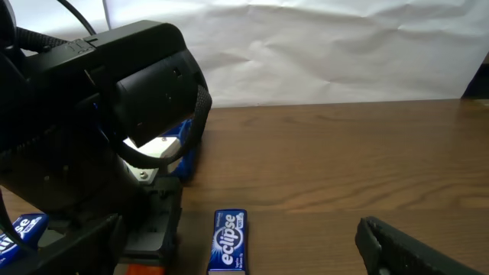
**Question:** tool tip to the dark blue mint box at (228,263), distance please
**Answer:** 6.6 inches

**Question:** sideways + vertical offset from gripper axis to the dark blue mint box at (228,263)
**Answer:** left by 0.6 inches and down by 5.7 inches

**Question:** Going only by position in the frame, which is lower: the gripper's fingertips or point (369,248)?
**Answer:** point (369,248)

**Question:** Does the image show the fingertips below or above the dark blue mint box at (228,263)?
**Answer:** above

